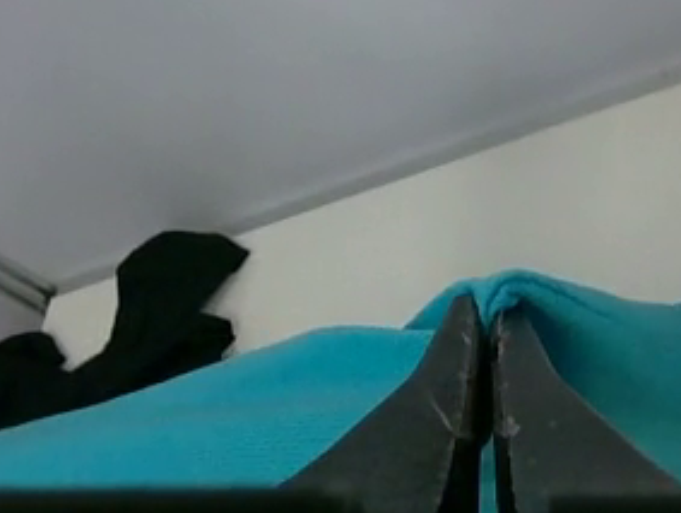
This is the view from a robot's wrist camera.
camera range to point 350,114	88.9 cm
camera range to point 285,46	82.8 cm
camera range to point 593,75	80.7 cm
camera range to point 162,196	102.8 cm
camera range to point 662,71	78.2 cm
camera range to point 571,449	8.6 cm
